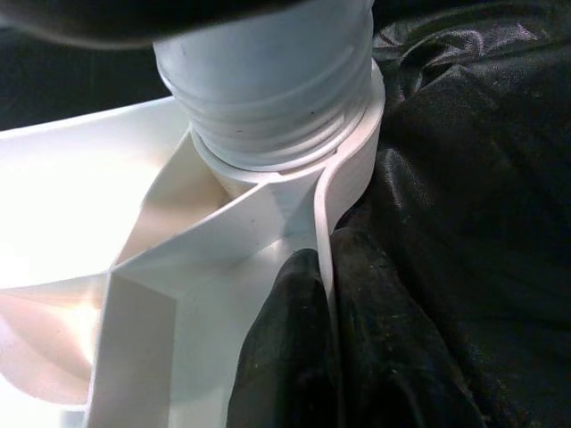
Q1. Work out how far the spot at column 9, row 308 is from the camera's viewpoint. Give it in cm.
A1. 11.6 centimetres

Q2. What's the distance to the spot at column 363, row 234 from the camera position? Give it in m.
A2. 0.086 metres

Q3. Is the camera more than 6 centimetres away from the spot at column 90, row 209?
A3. yes

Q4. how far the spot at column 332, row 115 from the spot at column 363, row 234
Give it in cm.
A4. 2.9 centimetres

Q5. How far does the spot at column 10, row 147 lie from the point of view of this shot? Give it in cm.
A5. 14.3 centimetres

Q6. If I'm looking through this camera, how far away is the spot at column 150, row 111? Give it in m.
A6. 0.128 metres

